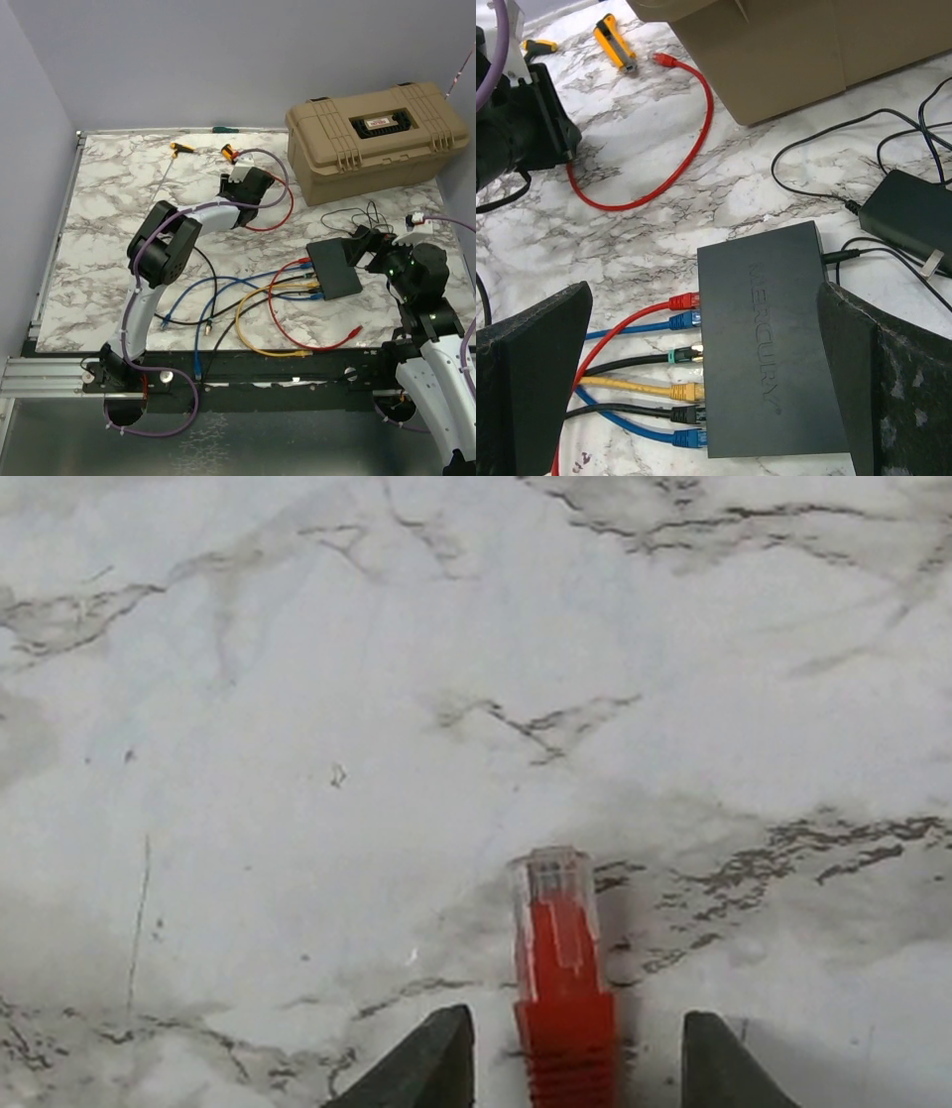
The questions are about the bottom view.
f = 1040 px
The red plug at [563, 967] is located 1 cm from the end effector's fingertips.
